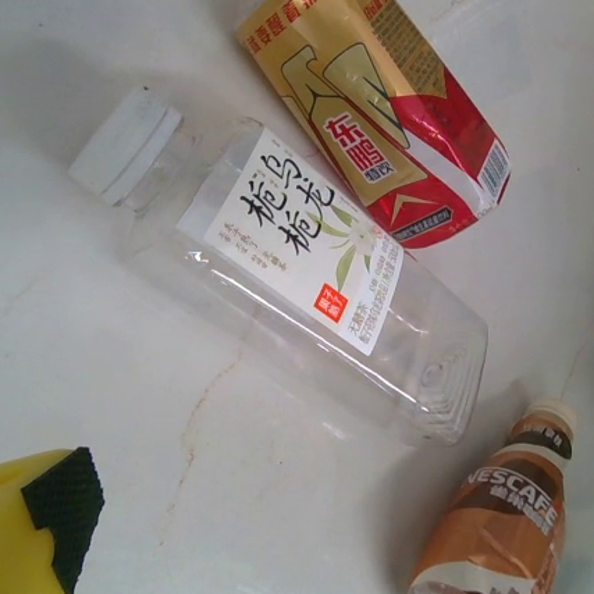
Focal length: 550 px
- In the camera image, is it false that the brown bottle at (491,554) isn't on the white-cap bottle at (248,231)'s right?
- yes
- Which side of the image centre is crowded by the brown bottle at (491,554), right or left?
- right
- Turn the image a quarter turn counterclockwise. Which of the brown bottle at (491,554) or the white-cap bottle at (248,231) would then be further left?
- the white-cap bottle
